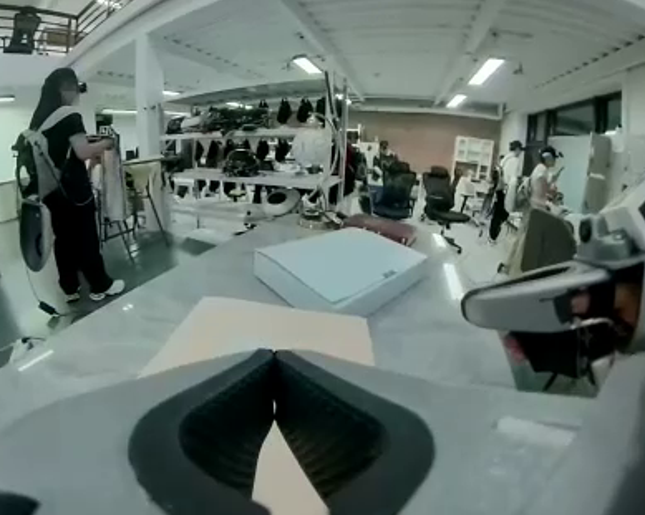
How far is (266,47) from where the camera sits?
9.397 feet

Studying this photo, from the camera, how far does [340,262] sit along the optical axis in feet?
1.640

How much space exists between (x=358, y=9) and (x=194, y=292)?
3206 mm

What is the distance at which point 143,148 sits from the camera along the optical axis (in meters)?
2.113

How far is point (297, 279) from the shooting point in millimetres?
428

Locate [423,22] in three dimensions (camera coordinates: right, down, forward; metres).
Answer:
(1.319, -2.627, 2.142)

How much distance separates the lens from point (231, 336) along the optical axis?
29.2cm

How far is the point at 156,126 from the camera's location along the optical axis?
2084 mm

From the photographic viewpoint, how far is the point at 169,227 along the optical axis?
2616mm

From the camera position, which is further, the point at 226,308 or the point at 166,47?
the point at 166,47

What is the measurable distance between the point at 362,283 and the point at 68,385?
0.464 m

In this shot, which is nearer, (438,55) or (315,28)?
(315,28)

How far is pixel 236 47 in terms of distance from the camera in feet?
9.151

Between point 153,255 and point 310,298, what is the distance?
2.342 meters

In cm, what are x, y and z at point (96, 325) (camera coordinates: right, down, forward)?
(-37.1, 13.0, 31.8)

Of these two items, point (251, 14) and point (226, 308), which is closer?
point (226, 308)

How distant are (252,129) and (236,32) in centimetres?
194.5
